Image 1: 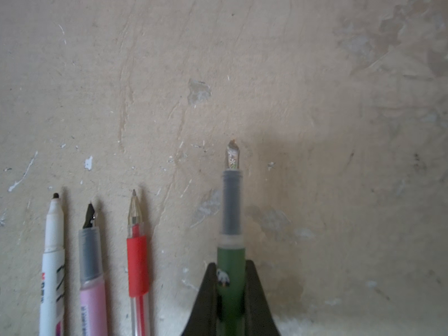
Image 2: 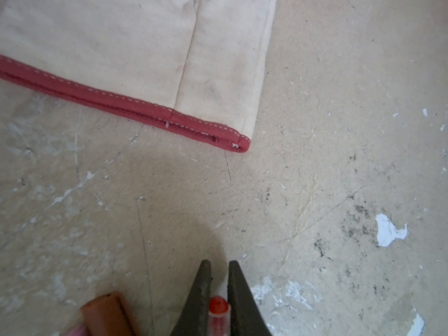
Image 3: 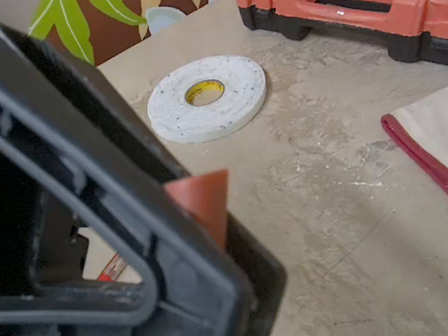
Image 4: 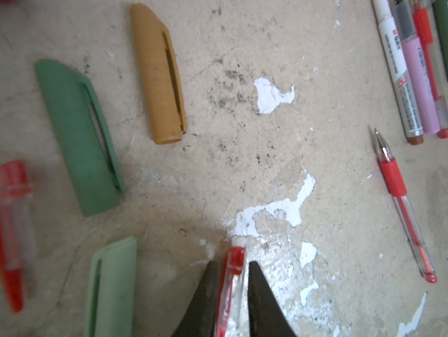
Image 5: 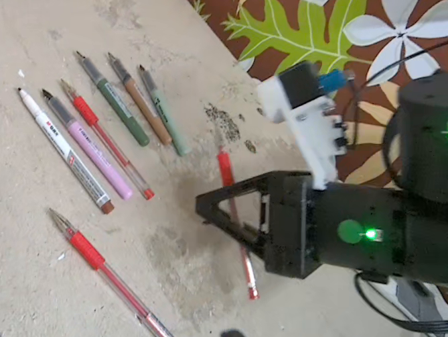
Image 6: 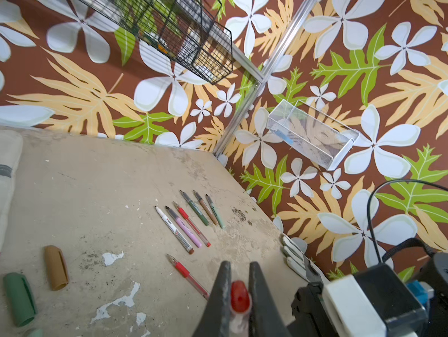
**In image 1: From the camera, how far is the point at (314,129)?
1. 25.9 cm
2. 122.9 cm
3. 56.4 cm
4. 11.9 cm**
4

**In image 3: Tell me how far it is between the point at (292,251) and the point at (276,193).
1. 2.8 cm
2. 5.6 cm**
2

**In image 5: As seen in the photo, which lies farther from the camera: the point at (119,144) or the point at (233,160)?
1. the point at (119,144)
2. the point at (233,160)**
2

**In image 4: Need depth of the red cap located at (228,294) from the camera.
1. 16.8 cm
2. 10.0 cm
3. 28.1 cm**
2

